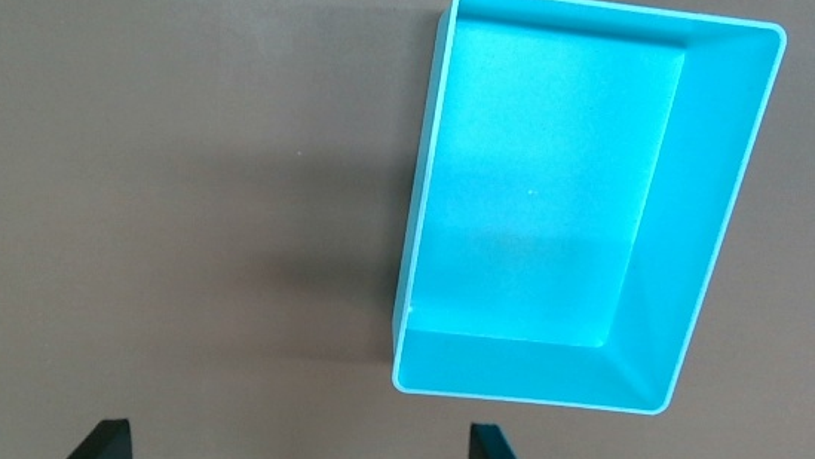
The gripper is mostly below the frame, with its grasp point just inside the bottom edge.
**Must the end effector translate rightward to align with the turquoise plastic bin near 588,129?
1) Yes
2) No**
1

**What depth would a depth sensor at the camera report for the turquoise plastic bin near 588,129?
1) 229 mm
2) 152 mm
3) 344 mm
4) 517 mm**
4

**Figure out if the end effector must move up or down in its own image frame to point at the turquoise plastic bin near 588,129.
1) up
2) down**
1

